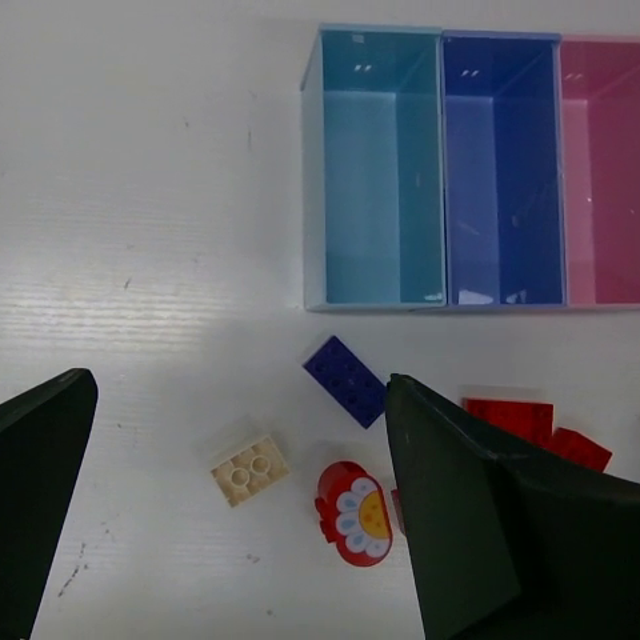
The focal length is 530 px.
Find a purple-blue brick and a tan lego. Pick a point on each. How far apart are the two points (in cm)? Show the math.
Purple-blue brick: at (351, 383), depth ≈ 36.5 cm
Tan lego: at (259, 466), depth ≈ 35.0 cm
Gap across the image ≈ 8.4 cm
Depth gap = 36.5 − 35.0 = 1.5 cm
Distance = √(gap across the image² + depth gap²) = √(8.4² + 1.5²) = 8.5 cm
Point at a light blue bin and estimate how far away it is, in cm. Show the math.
Position in the image: (371, 86)
Edge pixels: (371, 28), (376, 307)
Size in the image = √((376 − 371)² + (307 − 28)²) = 279 px
Real size ≈ 17.7 cm
Distance from the camera = focal length × real size / size in the image = 530 × 17.7 / 279 = 33.6 cm
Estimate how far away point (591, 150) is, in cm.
38.6
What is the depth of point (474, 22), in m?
0.387
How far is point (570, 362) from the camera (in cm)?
38.7
